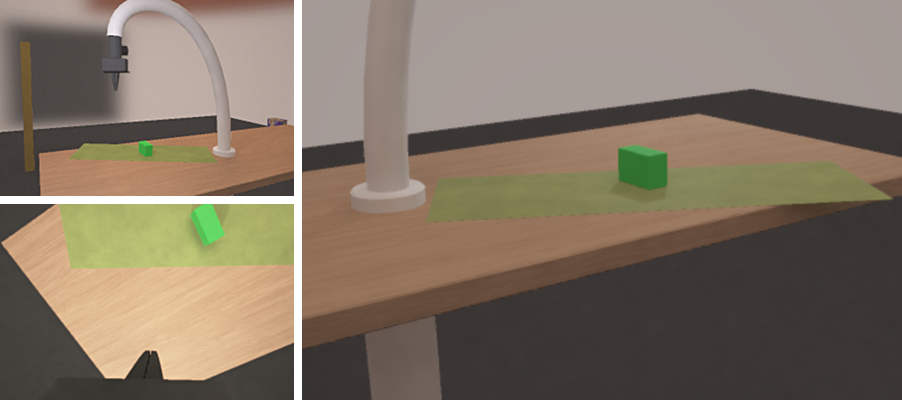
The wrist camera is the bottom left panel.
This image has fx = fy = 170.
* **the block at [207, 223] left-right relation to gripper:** right
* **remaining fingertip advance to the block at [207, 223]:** 22 cm
